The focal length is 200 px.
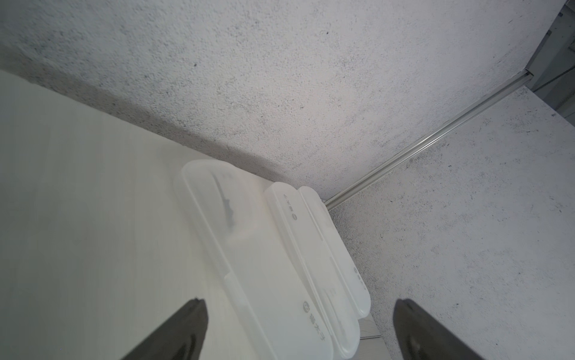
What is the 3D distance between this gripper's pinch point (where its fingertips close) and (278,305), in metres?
0.107

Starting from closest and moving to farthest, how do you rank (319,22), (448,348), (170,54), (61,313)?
(448,348) → (61,313) → (170,54) → (319,22)

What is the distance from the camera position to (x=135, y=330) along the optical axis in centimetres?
10.6

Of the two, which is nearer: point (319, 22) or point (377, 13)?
point (319, 22)

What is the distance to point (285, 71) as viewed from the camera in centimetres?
29.6

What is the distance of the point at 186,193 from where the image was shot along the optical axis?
172 millimetres

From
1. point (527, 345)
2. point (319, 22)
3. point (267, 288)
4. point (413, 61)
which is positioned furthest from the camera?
point (527, 345)

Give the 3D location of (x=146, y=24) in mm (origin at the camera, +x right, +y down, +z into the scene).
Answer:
(-142, -149, 193)

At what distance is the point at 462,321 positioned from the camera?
0.580 metres

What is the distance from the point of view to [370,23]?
11.30 inches

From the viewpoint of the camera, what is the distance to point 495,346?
21.04 inches

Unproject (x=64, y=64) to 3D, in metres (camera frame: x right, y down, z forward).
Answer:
(-0.220, -0.114, 0.193)

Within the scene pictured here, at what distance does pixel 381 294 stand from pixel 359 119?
0.572 meters

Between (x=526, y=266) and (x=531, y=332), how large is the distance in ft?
0.495

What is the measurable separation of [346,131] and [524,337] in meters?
0.666

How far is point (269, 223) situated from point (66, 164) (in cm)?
16.7

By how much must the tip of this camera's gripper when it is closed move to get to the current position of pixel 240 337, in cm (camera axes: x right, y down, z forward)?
(-4.1, 5.2, 5.5)

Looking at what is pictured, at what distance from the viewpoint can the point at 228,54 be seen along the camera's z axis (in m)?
0.246

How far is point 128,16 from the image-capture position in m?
0.183

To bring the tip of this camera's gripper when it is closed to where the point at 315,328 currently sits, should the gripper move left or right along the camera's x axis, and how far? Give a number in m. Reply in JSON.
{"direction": "right", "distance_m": 0.021}

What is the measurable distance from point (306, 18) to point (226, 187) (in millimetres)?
216

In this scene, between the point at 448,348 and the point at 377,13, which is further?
the point at 377,13

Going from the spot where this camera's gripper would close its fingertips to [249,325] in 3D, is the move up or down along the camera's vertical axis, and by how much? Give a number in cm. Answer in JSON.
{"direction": "down", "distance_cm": 4.8}

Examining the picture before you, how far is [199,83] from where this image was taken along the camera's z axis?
0.261 metres

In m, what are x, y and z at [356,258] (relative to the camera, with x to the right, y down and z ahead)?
(0.237, 0.242, 0.771)

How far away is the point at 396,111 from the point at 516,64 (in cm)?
36.8
